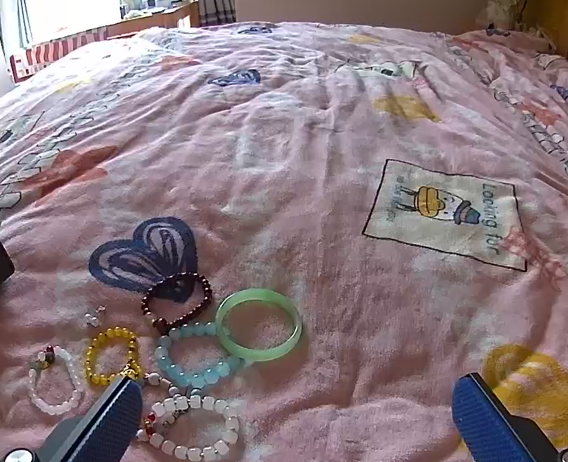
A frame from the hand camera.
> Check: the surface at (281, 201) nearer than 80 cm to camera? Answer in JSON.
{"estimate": true}
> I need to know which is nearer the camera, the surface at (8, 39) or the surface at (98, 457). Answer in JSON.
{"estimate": "surface at (98, 457)"}
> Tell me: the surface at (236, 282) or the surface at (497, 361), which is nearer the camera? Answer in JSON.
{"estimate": "surface at (497, 361)"}
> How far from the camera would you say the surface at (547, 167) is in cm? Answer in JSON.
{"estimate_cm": 50}
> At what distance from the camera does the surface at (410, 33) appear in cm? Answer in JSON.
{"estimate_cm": 119}
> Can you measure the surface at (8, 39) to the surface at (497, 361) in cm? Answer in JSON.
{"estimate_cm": 336}
